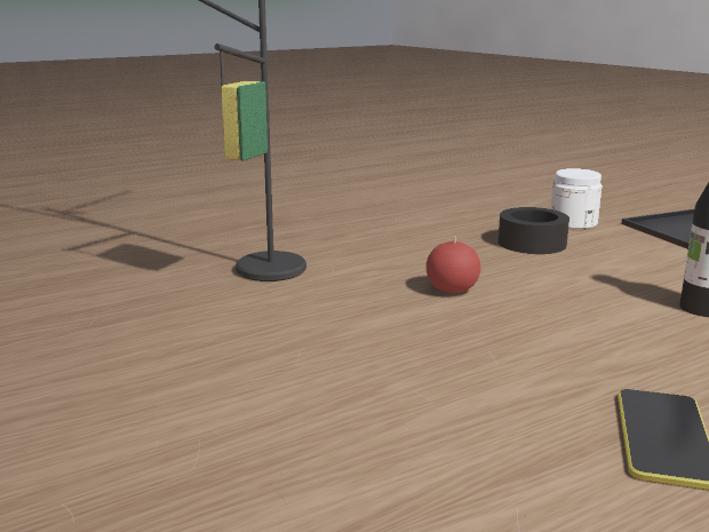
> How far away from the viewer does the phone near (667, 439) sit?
71.5 cm
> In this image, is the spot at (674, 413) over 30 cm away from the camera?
yes
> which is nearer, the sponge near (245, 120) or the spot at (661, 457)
the spot at (661, 457)
